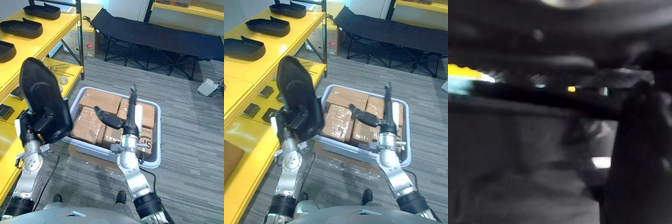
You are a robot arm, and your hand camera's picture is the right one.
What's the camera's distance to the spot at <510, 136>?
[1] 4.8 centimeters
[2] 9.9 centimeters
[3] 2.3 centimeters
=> [2] 9.9 centimeters
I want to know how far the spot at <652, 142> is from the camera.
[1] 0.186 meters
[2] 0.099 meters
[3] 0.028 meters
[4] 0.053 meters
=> [4] 0.053 meters
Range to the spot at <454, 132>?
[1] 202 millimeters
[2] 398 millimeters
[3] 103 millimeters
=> [3] 103 millimeters
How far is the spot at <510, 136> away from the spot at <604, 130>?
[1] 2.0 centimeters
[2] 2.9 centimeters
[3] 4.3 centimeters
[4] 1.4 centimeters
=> [3] 4.3 centimeters
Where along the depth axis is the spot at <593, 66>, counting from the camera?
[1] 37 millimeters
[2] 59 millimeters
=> [2] 59 millimeters
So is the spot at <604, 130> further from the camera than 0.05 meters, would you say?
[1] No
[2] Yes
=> [2] Yes
